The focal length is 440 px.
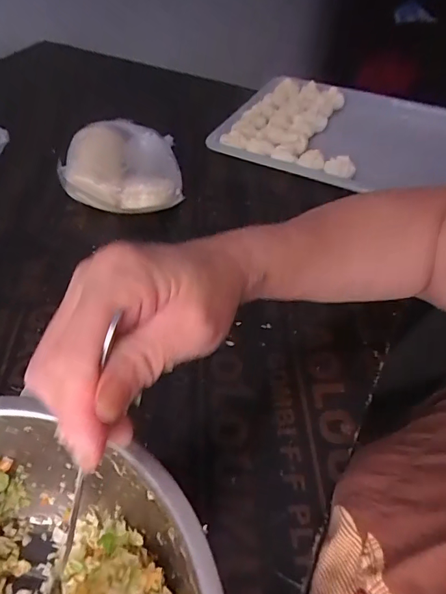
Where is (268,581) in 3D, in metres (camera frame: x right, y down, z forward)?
(0.028, 0.173, 0.264)

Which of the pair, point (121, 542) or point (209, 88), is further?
point (209, 88)

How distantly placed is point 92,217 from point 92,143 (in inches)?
3.31

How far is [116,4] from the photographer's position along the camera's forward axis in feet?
2.712

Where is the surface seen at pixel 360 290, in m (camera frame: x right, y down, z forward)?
(0.100, -0.004, 0.315)

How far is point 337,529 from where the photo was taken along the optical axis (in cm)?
24.7

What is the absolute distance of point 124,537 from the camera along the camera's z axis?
0.257 metres

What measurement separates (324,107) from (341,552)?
550mm

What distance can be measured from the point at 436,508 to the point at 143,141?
0.448 meters

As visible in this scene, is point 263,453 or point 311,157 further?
point 311,157

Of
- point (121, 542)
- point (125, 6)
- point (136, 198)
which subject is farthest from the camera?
point (125, 6)

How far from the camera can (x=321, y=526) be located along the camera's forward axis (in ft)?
0.935

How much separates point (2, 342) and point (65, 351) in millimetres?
245

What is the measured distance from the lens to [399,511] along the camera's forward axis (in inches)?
8.54

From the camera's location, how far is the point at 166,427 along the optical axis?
323 millimetres

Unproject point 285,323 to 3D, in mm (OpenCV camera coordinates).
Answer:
(56, 24, 389)

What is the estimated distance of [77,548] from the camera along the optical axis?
10.37 inches

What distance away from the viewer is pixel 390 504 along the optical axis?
224mm

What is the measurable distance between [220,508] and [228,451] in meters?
0.040

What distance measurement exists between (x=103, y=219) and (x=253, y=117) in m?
0.238

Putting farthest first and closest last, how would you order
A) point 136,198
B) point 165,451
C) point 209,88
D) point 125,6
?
point 125,6, point 209,88, point 136,198, point 165,451

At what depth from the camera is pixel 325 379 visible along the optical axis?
35.5cm

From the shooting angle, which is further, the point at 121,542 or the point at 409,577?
the point at 121,542
